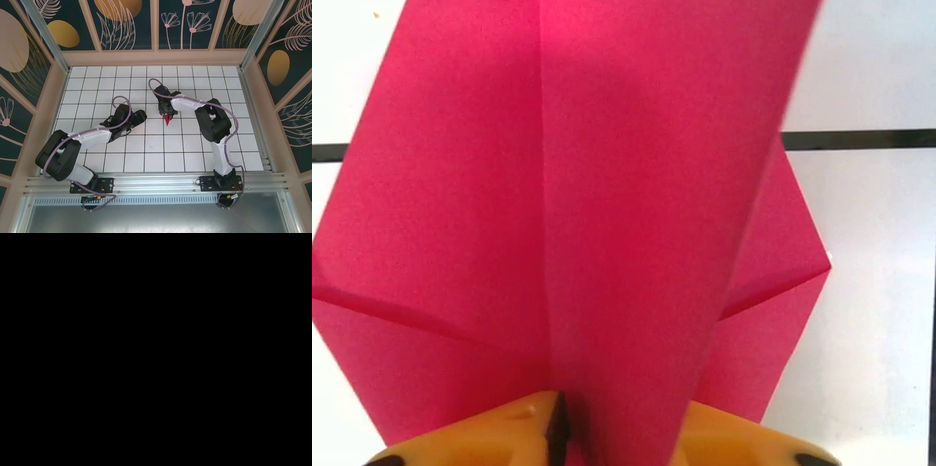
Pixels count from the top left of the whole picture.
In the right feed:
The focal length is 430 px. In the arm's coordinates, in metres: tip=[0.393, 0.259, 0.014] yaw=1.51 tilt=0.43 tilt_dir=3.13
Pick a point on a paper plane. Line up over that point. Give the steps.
Paper plane: pixel (598, 206)
Going straight down, the gripper lands at: (596, 411)
Error right in the picture ≈ 0.001 m
Error up in the picture ≈ 0.043 m
Picture right, in the arm's axes = (cos(yaw), sin(yaw)) = (cos(1.51), sin(1.51)) = (0.061, 0.998)
Picture up, in the arm's axes = (-sin(yaw), cos(yaw)) = (-0.998, 0.061)
Move = error right · picture right + error up · picture up = 0.001 · (0.061, 0.998) + 0.043 · (-0.998, 0.061) = (-0.043, 0.004) m
New position = tip + move = (0.393, 0.259) + (-0.043, 0.004) = (0.350, 0.263) m
Distance to move = √((-0.043)² + 0.004²) = 0.043 m
Lined up before the move (within 0.02 m)? 0.043 ≥ 0.02, so no
